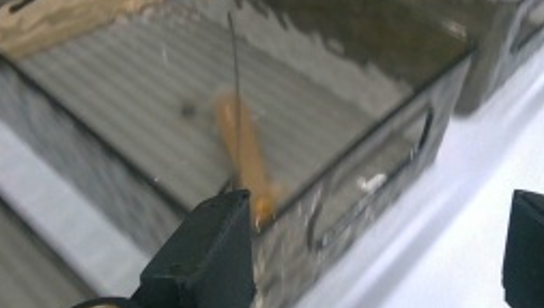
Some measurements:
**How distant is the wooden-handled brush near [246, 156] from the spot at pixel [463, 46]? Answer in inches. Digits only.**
4.9

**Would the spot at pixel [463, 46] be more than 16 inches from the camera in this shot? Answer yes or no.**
no

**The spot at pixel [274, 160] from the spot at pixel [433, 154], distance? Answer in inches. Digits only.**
3.4

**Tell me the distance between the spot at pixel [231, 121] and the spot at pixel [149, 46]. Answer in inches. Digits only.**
3.8

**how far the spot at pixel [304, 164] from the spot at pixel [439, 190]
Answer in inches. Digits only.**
3.0

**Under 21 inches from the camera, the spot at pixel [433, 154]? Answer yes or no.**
yes

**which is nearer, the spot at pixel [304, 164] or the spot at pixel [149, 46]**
spot at pixel [304, 164]

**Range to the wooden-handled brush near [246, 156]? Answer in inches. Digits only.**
10.3

